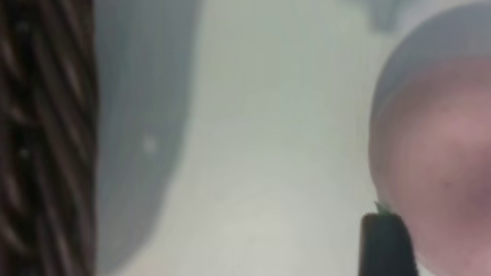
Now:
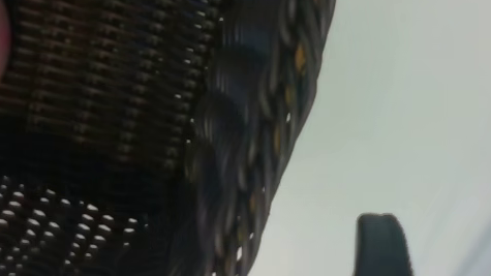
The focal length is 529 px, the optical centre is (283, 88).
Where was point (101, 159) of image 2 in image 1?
out of view
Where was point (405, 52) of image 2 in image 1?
[322, 46]
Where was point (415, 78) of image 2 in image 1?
[342, 80]
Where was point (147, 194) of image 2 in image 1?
out of view
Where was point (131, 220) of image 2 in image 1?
out of view
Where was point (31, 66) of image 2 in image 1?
out of view
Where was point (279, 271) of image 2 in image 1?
out of view
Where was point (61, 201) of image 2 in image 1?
out of view
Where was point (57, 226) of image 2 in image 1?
out of view
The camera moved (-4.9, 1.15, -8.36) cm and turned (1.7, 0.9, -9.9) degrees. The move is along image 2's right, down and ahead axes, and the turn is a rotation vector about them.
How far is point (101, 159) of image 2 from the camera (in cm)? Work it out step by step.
In image 1: out of view, so can't triangulate
Estimated depth: about 26.6 cm
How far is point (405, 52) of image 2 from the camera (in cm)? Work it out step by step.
In image 1: (322, 46)
Lens distortion: small
Without the rotation = (322, 46) rotated by (-1.7, -0.9, 9.9) degrees = (319, 68)
Disparity in x = 319 - 405 = -86 px
Pixels from centre = 319 - 283 = 36 px
Depth = (focal length * move right - pixels from centre * move ahead) / disparity = (529 * (-4.9) - 36 * (-8.36)) / (-86) = (-2592.1 - (-300.96)) / (-86) = -2291.14 / (-86) = 26.6 cm
